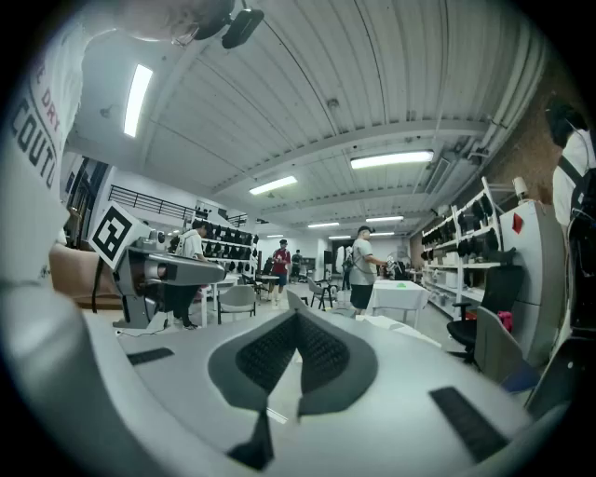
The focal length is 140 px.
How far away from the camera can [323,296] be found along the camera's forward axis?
2376 mm

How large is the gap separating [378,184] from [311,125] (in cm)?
221.9

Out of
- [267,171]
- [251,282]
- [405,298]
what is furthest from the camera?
[251,282]

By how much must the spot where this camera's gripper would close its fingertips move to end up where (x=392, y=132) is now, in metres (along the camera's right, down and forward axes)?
(1.221, -1.477, 1.279)

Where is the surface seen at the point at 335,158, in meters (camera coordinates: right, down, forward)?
(0.639, -1.497, 2.329)

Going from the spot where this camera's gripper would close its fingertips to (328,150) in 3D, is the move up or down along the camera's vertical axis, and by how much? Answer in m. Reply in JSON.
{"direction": "up", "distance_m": 1.418}

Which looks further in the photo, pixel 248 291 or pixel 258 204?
pixel 258 204

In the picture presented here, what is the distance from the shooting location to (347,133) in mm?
1700

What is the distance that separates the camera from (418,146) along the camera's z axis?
163.2cm

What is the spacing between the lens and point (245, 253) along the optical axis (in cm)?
384.1

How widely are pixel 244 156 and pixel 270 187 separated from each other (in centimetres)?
80.1

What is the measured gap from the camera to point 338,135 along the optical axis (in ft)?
5.802

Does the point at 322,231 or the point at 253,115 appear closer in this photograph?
the point at 253,115

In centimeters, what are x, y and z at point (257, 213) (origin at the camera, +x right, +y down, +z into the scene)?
(-157.2, -94.0, 486.4)

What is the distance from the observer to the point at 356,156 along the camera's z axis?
2.188 meters

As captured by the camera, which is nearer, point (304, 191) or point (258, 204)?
point (304, 191)

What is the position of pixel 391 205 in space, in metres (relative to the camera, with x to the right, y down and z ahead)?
(2.919, -1.113, 3.983)

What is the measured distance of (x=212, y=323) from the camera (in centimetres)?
179.8

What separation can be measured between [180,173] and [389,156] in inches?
170.65

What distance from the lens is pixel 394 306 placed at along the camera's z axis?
1.336 metres

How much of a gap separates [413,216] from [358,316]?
511.8 centimetres

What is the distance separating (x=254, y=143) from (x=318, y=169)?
1.325m

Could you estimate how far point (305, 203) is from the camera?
4.175 m

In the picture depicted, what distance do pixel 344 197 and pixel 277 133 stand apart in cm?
240.3

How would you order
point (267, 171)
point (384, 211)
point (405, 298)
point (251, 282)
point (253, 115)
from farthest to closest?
1. point (384, 211)
2. point (251, 282)
3. point (267, 171)
4. point (253, 115)
5. point (405, 298)

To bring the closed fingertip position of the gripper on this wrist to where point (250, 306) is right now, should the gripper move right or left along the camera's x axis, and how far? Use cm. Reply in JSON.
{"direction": "left", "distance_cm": 68.2}

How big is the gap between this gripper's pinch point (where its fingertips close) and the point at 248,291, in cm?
169.4
